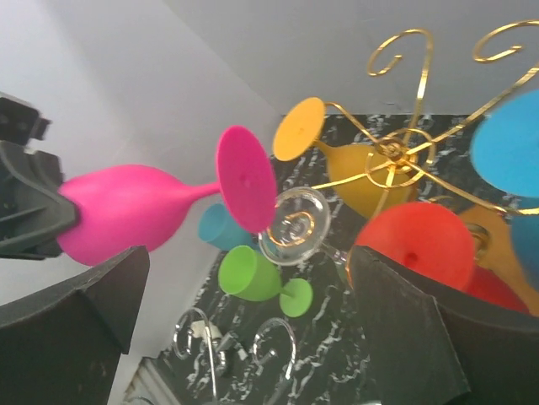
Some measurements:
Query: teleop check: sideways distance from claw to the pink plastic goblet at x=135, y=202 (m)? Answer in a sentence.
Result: The horizontal offset in the image from the tool tip to the pink plastic goblet at x=135, y=202 is 0.085 m to the left.
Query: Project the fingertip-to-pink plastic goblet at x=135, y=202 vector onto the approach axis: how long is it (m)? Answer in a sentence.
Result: The approach depth from the fingertips to the pink plastic goblet at x=135, y=202 is about 0.097 m.
